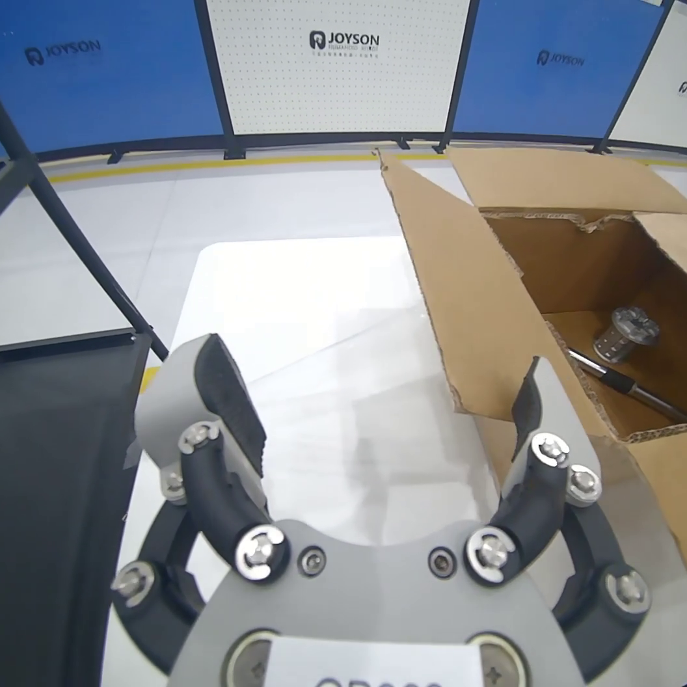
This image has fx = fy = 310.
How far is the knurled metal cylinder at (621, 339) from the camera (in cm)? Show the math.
Real size ≈ 7.1 cm
Edge pixels: (602, 358), (647, 314)
Size in pixels = √((647 − 602)² + (358 − 314)²) = 63 px
Depth = focal length × real size ÷ size in pixels = 310 × 7.1 ÷ 63 = 34.9 cm
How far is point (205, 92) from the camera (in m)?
1.729
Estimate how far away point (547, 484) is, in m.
0.076
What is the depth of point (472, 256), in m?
0.210
